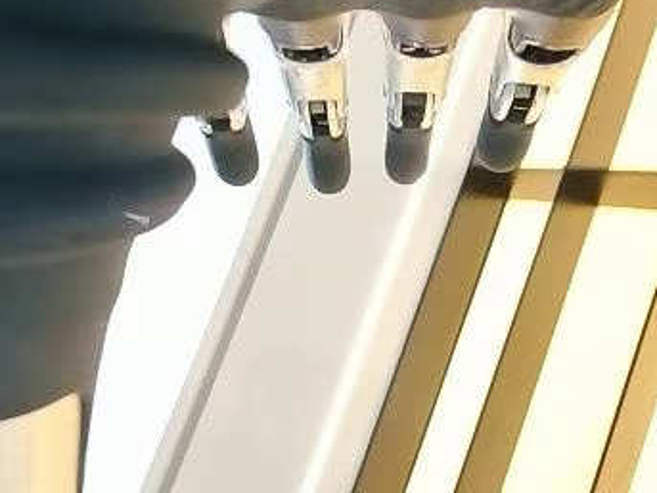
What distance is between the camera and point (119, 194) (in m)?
0.075

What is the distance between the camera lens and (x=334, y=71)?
0.523 feet

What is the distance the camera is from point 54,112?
2.66 inches

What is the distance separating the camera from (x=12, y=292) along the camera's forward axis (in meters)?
0.072

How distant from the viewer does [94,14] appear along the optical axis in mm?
66

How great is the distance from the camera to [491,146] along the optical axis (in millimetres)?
171

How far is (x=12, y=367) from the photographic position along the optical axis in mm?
78

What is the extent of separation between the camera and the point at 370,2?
108 mm
